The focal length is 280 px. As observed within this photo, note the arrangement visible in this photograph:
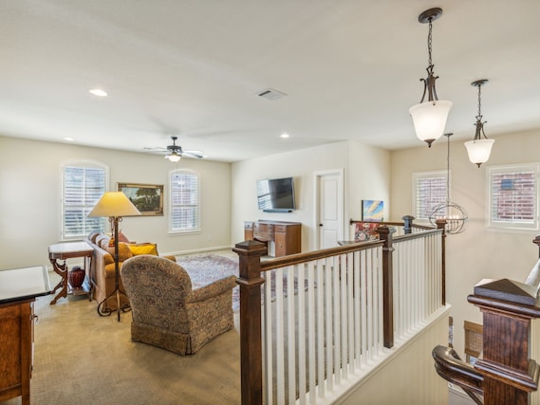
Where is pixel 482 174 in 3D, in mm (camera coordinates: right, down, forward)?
(4040, -541, 5309)

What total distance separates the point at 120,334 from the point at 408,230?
3.69m

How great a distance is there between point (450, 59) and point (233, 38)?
1882 millimetres

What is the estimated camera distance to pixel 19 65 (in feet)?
8.47

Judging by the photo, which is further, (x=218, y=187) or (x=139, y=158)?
(x=218, y=187)

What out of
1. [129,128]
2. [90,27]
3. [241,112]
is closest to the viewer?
[90,27]

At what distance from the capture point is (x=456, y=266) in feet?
18.3

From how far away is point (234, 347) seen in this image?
2.71m

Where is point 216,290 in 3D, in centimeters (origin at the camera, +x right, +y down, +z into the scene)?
(-53, 87, 279)

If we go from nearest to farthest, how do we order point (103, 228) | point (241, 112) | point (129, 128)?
point (241, 112) → point (129, 128) → point (103, 228)

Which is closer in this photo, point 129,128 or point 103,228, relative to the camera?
point 129,128

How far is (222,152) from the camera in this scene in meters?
6.96

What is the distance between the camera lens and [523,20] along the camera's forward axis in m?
1.92

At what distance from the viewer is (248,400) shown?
4.89ft

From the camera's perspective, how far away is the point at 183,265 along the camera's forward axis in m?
6.29

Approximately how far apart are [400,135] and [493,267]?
9.76 feet

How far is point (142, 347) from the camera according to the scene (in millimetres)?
2729

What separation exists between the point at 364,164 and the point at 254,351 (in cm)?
520

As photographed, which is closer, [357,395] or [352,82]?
[357,395]

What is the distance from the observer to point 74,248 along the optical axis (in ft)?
13.5

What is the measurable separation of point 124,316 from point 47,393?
1383mm

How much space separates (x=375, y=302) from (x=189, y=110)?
3233mm

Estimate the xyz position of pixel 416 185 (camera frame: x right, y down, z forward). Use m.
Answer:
(3.28, -0.38, 6.27)
